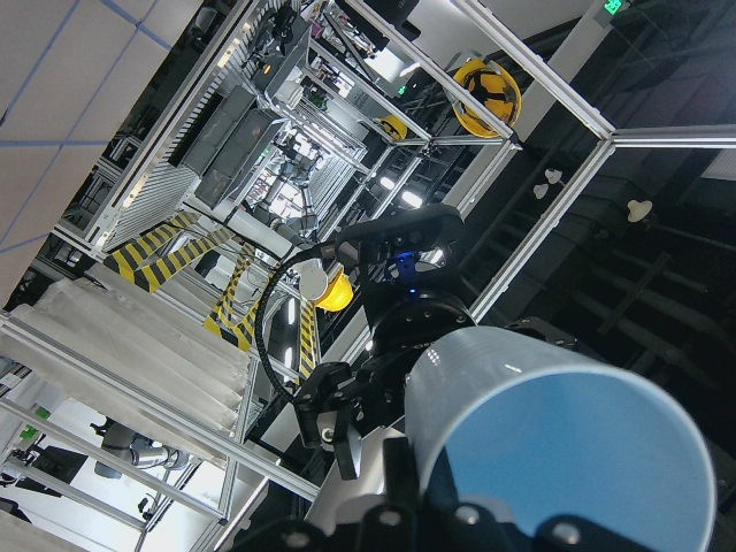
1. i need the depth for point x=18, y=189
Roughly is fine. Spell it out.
eight hundred seventy millimetres
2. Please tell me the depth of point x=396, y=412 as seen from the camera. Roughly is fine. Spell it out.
two hundred ninety-two millimetres
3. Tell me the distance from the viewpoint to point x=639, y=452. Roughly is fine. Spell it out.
one hundred sixty-five millimetres
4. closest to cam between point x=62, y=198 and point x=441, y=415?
point x=441, y=415
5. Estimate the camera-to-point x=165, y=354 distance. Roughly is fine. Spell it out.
two thousand seven hundred sixty-six millimetres
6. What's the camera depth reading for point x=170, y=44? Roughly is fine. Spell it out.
one thousand ninety-one millimetres
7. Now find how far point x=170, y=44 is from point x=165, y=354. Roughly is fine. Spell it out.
two thousand two millimetres
